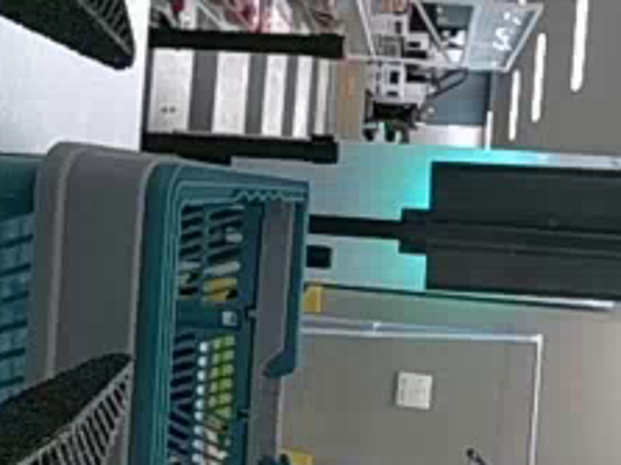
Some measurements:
Input: For this image, is the spot at 355,101 less than 2 m away from the camera? (yes/no)
Output: no
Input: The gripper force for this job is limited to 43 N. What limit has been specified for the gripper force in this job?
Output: The gripper force is limited to 43 N.
Input: So which is further, the crate @ 93,254 or the spot at 182,15? Answer in a sentence.
Output: Checking the crate @ 93,254 against the spot at 182,15, the farther from the camera turns out to be the spot at 182,15.
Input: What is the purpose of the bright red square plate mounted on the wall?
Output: The square plate on the wall is white, not bright red, and its purpose cannot be confirmed from the photo.
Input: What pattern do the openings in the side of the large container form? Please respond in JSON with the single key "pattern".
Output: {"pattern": "slatted"}
Input: Less than 4.8 m between the lens and the spot at 352,265? (yes/no)
Output: yes
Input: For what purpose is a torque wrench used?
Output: A torque wrench is used to tighten fasteners to a specified torque.
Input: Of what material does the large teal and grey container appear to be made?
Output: Rigid plastic
Input: Give me the range from the camera to the spot at 380,363. Give it in metres. Answer in a sentence.
Output: The camera sees the spot at 380,363 at a depth of 2.2 m.
